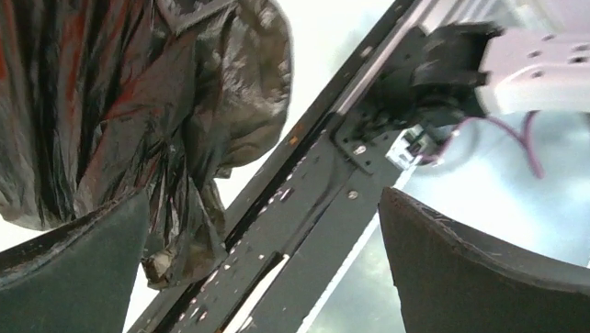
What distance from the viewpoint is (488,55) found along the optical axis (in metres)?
0.357

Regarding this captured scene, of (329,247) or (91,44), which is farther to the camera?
(329,247)

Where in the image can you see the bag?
(60, 66)

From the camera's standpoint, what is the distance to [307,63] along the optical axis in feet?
1.481

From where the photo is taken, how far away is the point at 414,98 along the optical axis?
1.330ft

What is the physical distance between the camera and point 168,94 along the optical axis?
15.5cm

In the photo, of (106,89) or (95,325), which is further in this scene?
(106,89)

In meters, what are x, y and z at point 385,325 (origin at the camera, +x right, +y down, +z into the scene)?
(0.109, 0.194, 0.497)

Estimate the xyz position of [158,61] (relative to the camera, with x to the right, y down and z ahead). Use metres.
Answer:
(-0.054, -0.041, 0.149)

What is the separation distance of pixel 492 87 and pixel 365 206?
0.647 feet

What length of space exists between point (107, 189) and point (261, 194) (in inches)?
10.41

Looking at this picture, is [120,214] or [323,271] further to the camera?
[323,271]

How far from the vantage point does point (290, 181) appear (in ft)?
1.450

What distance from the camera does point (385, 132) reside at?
1.612 ft

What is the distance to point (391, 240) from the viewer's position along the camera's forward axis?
136mm

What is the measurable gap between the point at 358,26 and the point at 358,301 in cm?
33.2

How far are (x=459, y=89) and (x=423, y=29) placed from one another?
188 millimetres

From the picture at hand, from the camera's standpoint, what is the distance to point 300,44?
17.59 inches
